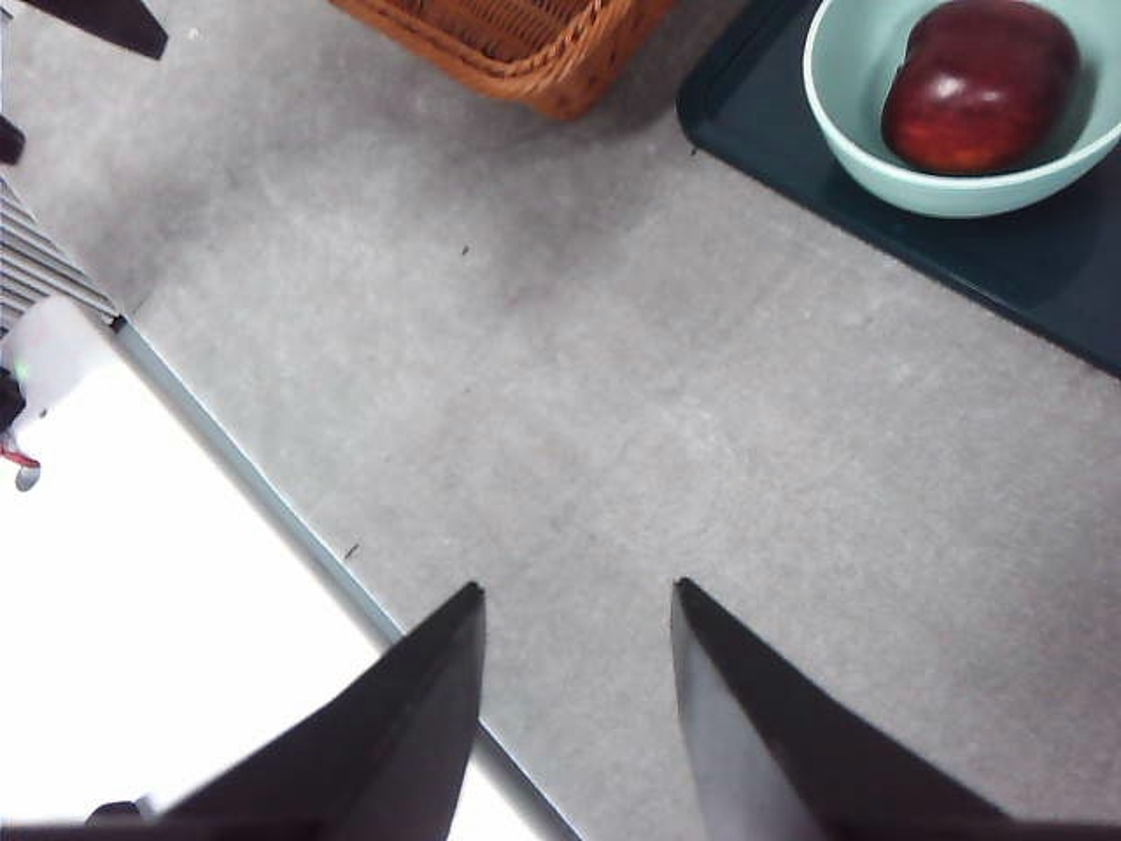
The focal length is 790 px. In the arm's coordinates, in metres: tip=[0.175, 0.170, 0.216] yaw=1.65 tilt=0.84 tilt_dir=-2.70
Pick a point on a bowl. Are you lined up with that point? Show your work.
Bowl: pixel (859, 123)
Spot straight below the gripper: (766, 694)
Offset right in the picture ≈ 0.062 m
Offset up in the picture ≈ 0.219 m
Picture right, in the arm's axes = (cos(yaw), sin(yaw)) = (cos(1.65), sin(1.65)) = (-0.079, 0.997)
Picture up, in the arm's axes = (-sin(yaw), cos(yaw)) = (-0.997, -0.079)
Move = offset right * picture right + offset up * picture up = 0.062 * (-0.079, 0.997) + 0.219 * (-0.997, -0.079) = (-0.223, 0.045) m
New position = tip + move = (0.175, 0.170) + (-0.223, 0.045) = (-0.048, 0.215) m
Distance to move = sqrt((-0.223)^2 + 0.045^2) = 0.227 m
Lined up (within 0.02 m)? 0.227 >= 0.02, so no
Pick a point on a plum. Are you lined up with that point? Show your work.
Plum: pixel (979, 84)
Spot straight below the gripper: (766, 694)
Offset right in the picture ≈ 0.100 m
Offset up in the picture ≈ 0.196 m
Picture right, in the arm's axes = (cos(yaw), sin(yaw)) = (cos(1.65), sin(1.65)) = (-0.079, 0.997)
Picture up, in the arm's axes = (-sin(yaw), cos(yaw)) = (-0.997, -0.079)
Move = offset right * picture right + offset up * picture up = 0.100 * (-0.079, 0.997) + 0.196 * (-0.997, -0.079) = (-0.203, 0.084) m
New position = tip + move = (0.175, 0.170) + (-0.203, 0.084) = (-0.028, 0.254) m
Distance to move = sqrt((-0.203)^2 + 0.084^2) = 0.220 m
Lined up (within 0.02 m)? 0.220 >= 0.02, so no
